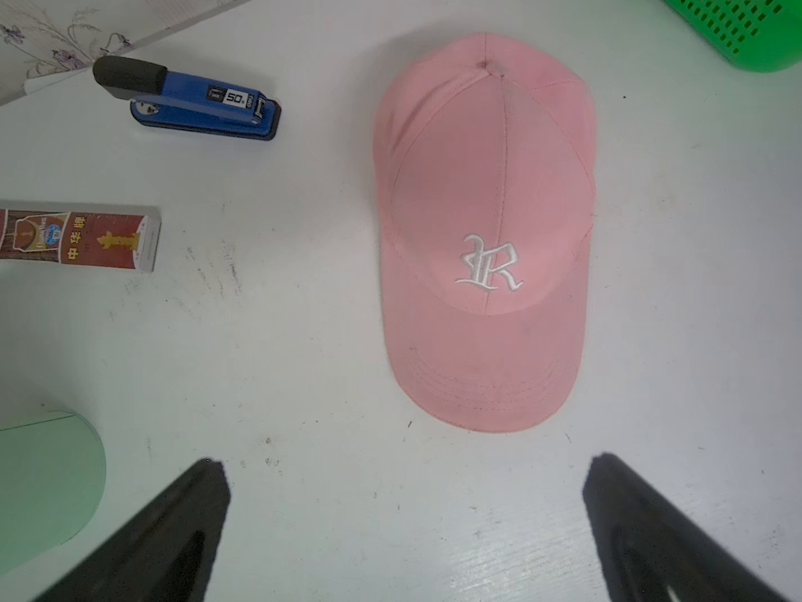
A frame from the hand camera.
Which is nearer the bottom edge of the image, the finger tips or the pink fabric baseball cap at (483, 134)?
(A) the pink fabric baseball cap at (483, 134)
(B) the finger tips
B
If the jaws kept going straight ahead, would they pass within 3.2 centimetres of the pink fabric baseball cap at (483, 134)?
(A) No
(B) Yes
A
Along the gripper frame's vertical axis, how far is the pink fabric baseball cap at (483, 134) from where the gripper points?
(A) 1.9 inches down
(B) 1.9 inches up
B
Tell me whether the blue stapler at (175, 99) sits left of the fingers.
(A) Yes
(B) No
A
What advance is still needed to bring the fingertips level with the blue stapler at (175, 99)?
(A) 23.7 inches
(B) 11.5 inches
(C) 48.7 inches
B
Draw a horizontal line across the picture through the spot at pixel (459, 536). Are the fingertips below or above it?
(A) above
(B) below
A
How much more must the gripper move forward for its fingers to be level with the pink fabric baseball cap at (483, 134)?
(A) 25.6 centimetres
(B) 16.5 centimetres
B
